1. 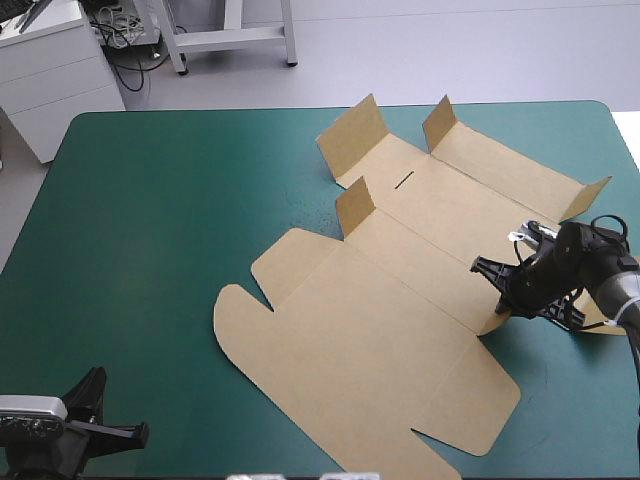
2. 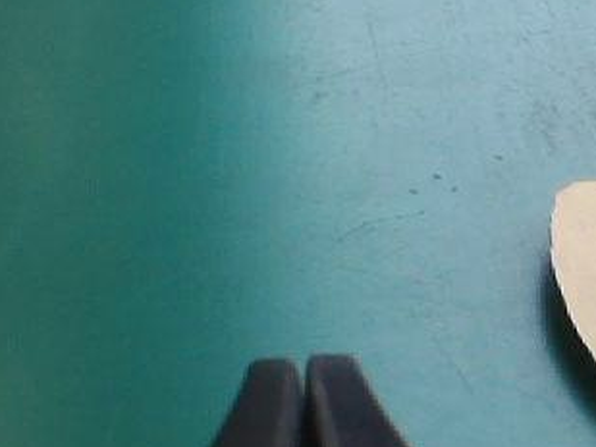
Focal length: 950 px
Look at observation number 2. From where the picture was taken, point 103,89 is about 46 cm away.
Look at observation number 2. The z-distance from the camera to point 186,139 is 43 cm.
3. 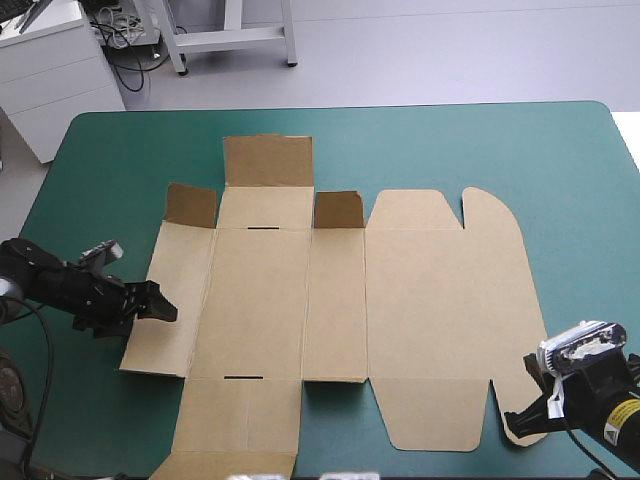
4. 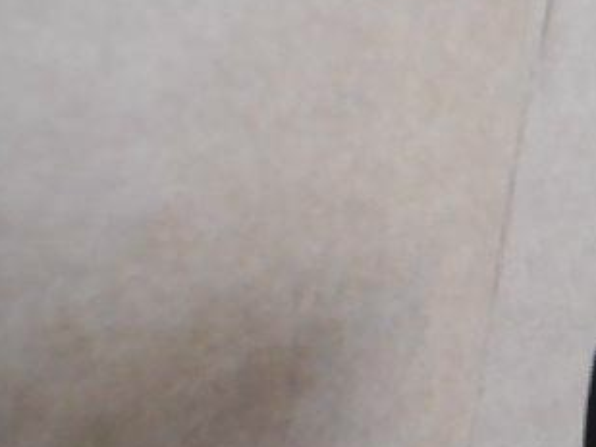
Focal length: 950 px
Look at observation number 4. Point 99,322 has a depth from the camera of 12 cm.
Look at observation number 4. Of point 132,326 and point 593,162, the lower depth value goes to point 132,326.
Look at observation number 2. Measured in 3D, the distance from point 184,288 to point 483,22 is 22 cm.
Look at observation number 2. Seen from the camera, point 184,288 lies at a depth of 36 cm.
